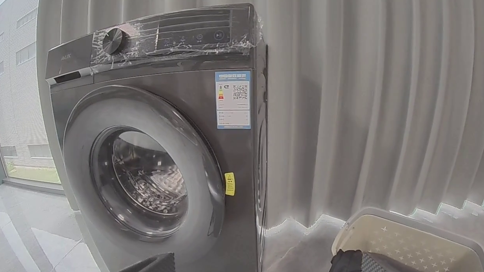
Operator: Suppose another picture is butted against this photo's right edge. Is the washing machine at x=159, y=101 nearer that shared border than the opposite edge?
Robot: no
Operator: Imagine wiping the image blank with a sideways stroke beginning at the left border. Does the washing machine at x=159, y=101 vanish ahead of the centre point?
Robot: yes
